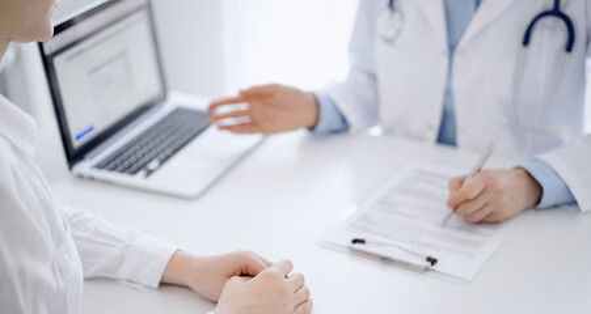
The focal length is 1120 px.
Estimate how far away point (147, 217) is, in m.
1.505
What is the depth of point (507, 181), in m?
1.492
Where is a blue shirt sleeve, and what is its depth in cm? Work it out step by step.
Location: (549, 185)
Endpoints: (531, 161), (565, 204)
Span in pixels = sqrt((565 - 531)^2 + (204 - 161)^2) = 55 px
Real span ≈ 7.3 cm
Depth = focal length * real span / span in pixels = 1120 * 7.3 / 55 = 148.7 cm
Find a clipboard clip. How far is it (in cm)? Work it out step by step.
Location: (391, 259)
Endpoints: (349, 245), (434, 264)
Span in pixels = sqrt((434 - 349)^2 + (264 - 245)^2) = 87 px
Real span ≈ 11.0 cm
Depth = focal length * real span / span in pixels = 1120 * 11.0 / 87 = 141.6 cm
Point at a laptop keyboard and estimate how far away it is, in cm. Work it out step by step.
Location: (156, 143)
Endpoints: (97, 168), (207, 114)
Span in pixels = sqrt((207 - 97)^2 + (168 - 114)^2) = 123 px
Real span ≈ 18.4 cm
Depth = focal length * real span / span in pixels = 1120 * 18.4 / 123 = 167.5 cm
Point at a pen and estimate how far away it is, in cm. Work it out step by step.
Location: (476, 169)
Endpoints: (442, 225), (497, 136)
Span in pixels = sqrt((497 - 442)^2 + (225 - 136)^2) = 105 px
Real span ≈ 13.9 cm
Depth = focal length * real span / span in pixels = 1120 * 13.9 / 105 = 148.3 cm
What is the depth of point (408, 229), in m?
1.455
